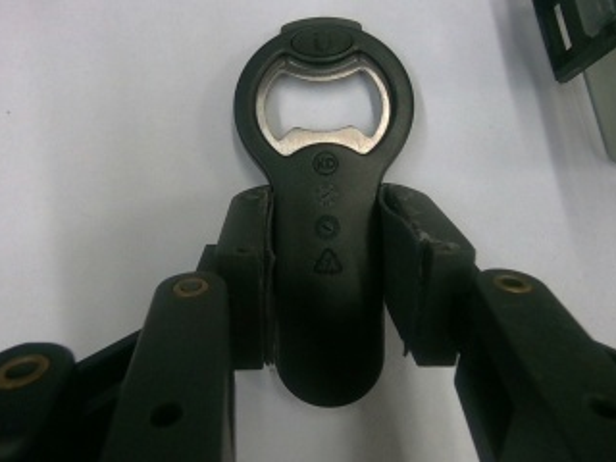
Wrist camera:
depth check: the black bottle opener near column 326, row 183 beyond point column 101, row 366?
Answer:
Yep
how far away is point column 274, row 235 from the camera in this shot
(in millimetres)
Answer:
About 89 mm
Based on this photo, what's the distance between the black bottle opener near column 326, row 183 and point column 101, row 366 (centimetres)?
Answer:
About 5.5 cm
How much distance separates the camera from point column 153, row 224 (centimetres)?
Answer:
About 11.1 cm
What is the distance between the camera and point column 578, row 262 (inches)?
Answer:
About 4.3 in
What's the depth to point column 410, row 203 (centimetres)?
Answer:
About 8.7 cm
